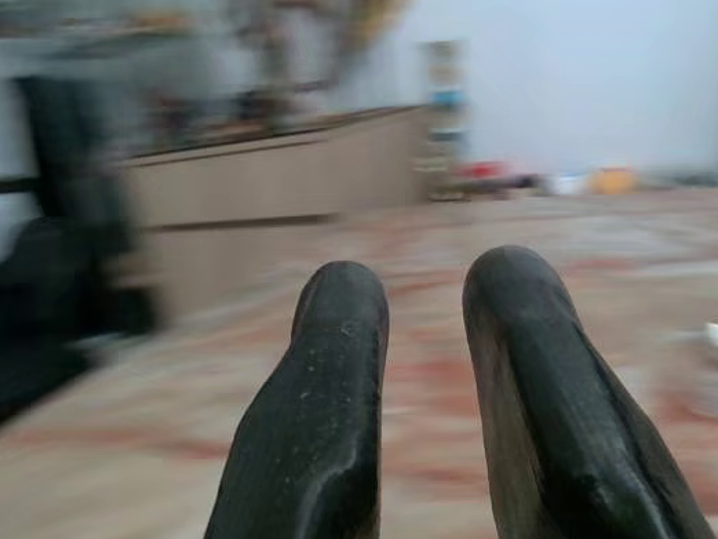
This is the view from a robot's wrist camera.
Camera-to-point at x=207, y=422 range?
around 396 mm
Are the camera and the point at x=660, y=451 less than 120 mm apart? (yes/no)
yes
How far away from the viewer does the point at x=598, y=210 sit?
around 856 mm
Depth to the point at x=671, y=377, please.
around 358 mm
